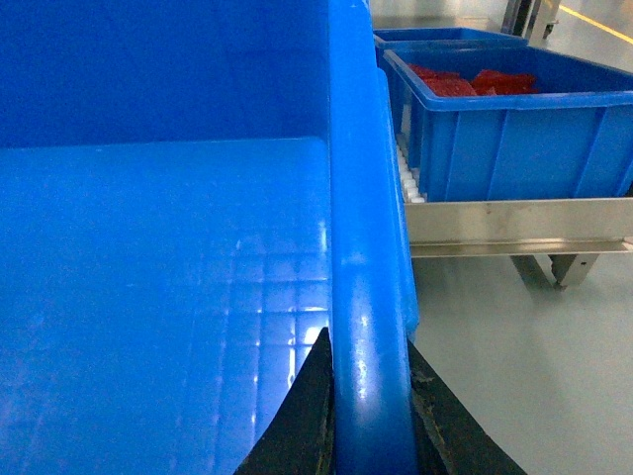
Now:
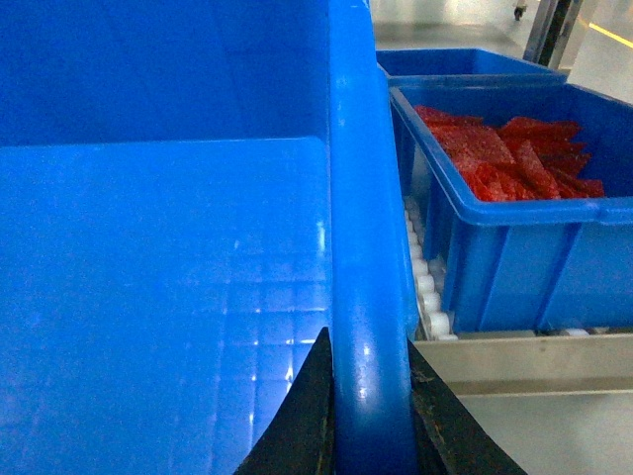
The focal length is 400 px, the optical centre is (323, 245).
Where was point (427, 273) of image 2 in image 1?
[412, 178]
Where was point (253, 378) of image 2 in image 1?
moved
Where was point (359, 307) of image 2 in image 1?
moved
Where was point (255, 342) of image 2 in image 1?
moved
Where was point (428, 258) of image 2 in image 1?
[412, 168]
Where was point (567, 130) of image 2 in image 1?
[526, 81]
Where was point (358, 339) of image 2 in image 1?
moved
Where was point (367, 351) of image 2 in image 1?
moved
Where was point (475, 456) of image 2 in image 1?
on the gripper
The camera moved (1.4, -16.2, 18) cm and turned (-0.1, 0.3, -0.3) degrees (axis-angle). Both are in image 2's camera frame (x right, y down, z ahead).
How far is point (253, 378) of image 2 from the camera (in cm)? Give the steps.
Same point in image 1: it moved, so can't triangulate
Estimated depth ≈ 23.0 cm
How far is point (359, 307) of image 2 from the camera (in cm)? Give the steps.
Same point in image 1: it moved, so can't triangulate
Estimated depth ≈ 8.6 cm
